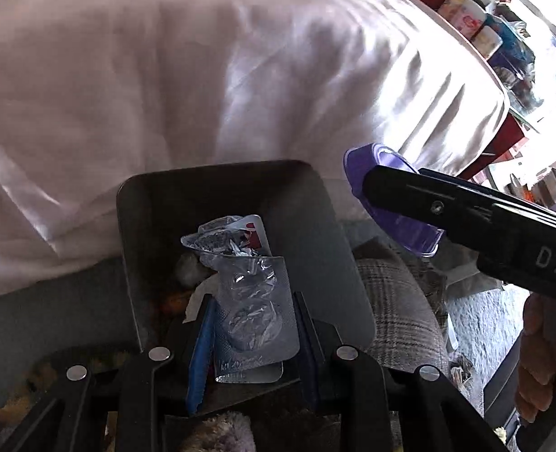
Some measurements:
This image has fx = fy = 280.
Please tell me the depth of the dark grey tray at pixel (339, 257) as seen from the camera. Roughly is fine.
Answer:
25 centimetres
For this image, determine the depth of the spot at pixel (417, 83). Roughly is fine.
Answer:
19 centimetres
How much distance separates the camera from the lid at pixel (410, 231)? Roughly is fine.
Answer:
12 centimetres
distance from the lid at pixel (410, 231) to the dark grey tray at pixel (339, 257)? Roughly is fine.
Answer:
14 centimetres
Need depth of the spot at pixel (139, 29) from the camera. Roughly is fine.
Answer:
9 centimetres
From the camera, how far is the spot at pixel (87, 74)? Roughly is fine.
Answer:
10 centimetres
What's the camera depth reading for the spot at pixel (210, 79)? Roughly is fine.
Answer:
14 centimetres
Tell me how far into the scene the spot at pixel (270, 107) sits, measured from the camera. Roughly is fine.
Answer:
18 centimetres
